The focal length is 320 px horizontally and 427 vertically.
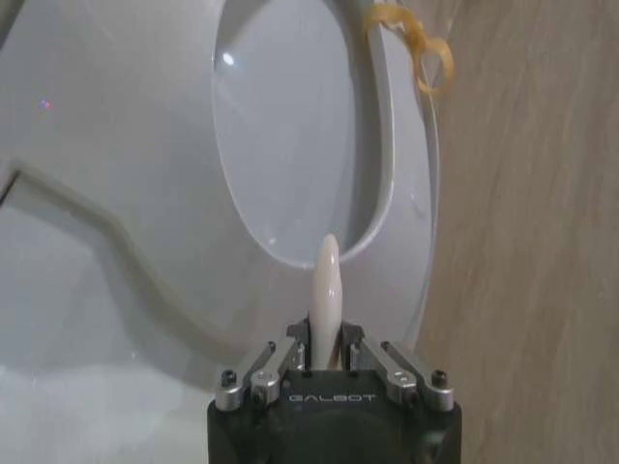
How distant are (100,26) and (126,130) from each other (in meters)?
0.046

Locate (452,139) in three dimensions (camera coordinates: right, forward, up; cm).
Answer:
(36.2, 79.3, 18.3)

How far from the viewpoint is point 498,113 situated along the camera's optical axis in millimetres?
720

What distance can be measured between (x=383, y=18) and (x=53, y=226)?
37.7 cm

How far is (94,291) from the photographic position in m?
0.217

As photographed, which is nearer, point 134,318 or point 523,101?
point 134,318

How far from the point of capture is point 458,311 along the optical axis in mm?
613

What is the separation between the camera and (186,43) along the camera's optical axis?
0.210 metres

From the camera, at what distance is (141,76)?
0.649 ft

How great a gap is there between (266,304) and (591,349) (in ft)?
1.604

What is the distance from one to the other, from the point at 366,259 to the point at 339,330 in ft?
0.426

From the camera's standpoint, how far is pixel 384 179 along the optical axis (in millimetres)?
341

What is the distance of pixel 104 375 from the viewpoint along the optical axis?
22.0cm

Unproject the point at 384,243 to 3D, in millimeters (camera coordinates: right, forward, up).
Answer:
(75, 316, -6)

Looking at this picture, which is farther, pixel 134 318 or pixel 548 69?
pixel 548 69

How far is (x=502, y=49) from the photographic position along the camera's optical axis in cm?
78.6

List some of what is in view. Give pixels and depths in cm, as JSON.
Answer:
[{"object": "lid", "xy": [280, 127], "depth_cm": 33.1}]

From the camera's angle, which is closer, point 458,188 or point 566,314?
point 566,314
